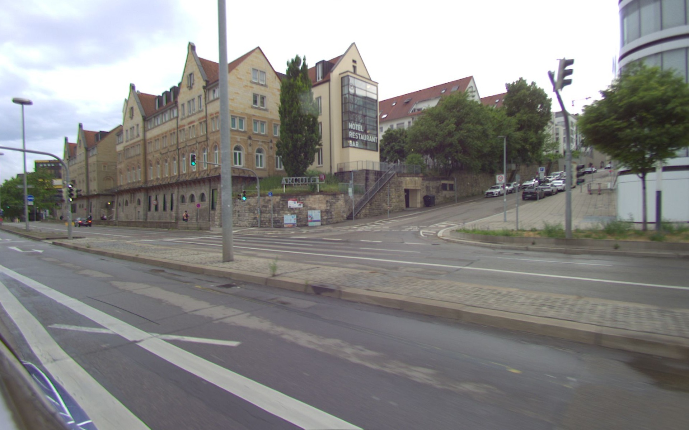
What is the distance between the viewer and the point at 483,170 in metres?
58.1

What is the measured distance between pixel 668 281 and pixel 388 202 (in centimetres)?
3202

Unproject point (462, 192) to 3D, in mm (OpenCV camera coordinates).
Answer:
(18010, -3050, 52453)

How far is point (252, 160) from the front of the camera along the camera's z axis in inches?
1627

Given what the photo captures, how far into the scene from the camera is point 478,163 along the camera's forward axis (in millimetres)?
49167

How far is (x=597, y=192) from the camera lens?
1686 inches

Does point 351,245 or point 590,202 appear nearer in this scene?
point 351,245

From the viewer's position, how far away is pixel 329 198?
32.9 metres

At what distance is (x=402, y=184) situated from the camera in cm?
4186

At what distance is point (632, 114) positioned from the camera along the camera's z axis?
514 inches

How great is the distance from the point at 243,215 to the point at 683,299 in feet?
112

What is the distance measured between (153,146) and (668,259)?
57107mm

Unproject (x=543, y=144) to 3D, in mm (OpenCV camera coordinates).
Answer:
(42034, -13850, 73750)

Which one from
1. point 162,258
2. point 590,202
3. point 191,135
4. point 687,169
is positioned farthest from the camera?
point 191,135

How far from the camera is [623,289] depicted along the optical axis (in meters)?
6.95

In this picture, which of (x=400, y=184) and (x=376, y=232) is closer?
(x=376, y=232)

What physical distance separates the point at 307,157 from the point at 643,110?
27.9 metres

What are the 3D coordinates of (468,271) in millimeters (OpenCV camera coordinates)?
(3332, 1451, 9223)

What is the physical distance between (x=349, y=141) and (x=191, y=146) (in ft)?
64.9

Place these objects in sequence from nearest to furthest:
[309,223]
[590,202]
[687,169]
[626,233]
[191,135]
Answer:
[626,233] < [687,169] < [309,223] < [590,202] < [191,135]

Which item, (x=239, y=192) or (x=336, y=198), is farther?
(x=239, y=192)

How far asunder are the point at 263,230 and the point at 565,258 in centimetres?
2235

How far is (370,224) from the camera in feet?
105
